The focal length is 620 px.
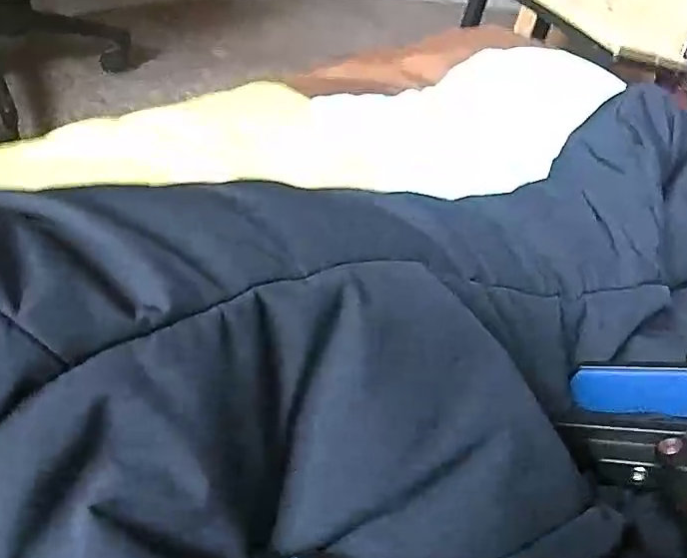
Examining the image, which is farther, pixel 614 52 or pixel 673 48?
pixel 673 48

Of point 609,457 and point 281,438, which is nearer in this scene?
point 281,438

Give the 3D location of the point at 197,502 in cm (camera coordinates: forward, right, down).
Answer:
(9.8, -2.5, 3.8)

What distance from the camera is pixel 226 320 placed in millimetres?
118

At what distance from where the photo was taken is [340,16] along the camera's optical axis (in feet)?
5.522

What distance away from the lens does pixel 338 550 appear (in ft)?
0.359

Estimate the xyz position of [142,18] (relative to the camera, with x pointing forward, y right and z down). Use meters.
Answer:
(1.429, -0.484, -0.696)

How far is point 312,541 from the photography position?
0.354 ft

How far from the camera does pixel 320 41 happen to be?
1518 millimetres

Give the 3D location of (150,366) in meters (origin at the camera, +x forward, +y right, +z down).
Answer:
(0.105, -0.034, 0.015)

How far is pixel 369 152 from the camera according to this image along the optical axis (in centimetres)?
28.2

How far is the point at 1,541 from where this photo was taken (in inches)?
3.43

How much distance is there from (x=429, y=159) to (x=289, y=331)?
0.624 ft

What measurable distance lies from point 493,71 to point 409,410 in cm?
27.4

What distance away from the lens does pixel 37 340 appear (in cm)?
10.1

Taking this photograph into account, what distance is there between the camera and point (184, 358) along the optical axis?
0.109 m

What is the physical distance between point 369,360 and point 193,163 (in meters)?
0.159

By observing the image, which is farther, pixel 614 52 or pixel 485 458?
pixel 614 52

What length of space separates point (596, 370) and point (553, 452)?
79mm

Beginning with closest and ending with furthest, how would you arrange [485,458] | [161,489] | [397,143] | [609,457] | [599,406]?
1. [161,489]
2. [485,458]
3. [609,457]
4. [599,406]
5. [397,143]

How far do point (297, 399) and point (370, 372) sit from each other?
0.052 feet

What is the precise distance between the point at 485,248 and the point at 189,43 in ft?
4.429

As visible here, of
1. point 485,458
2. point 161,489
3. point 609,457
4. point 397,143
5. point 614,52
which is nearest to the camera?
point 161,489
